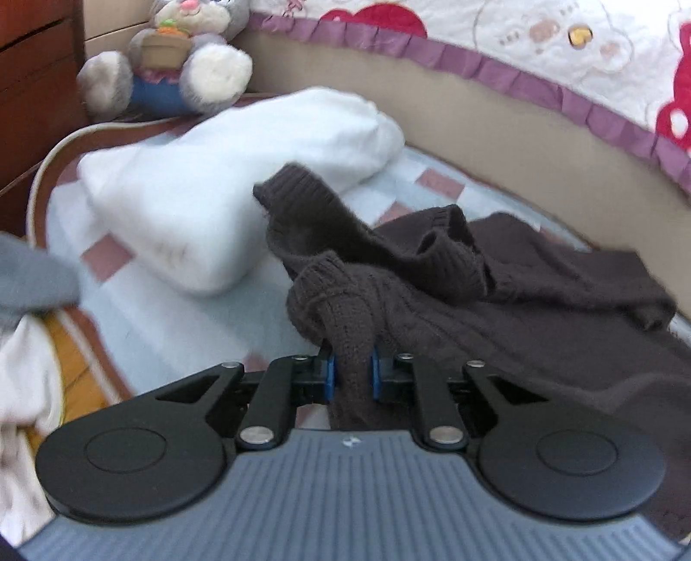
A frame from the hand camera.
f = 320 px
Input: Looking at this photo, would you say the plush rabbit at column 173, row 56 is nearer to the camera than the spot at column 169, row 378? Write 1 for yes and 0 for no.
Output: 0
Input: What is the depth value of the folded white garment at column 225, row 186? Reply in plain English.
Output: The range from the camera to the folded white garment at column 225, row 186 is 0.246 metres.
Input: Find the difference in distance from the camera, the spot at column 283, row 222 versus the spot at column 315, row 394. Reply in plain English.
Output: The depth offset of the spot at column 283, row 222 relative to the spot at column 315, row 394 is 0.074 metres.
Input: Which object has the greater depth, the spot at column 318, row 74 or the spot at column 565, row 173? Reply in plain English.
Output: Of the spot at column 318, row 74 and the spot at column 565, row 173, the one with the larger depth is the spot at column 318, row 74.
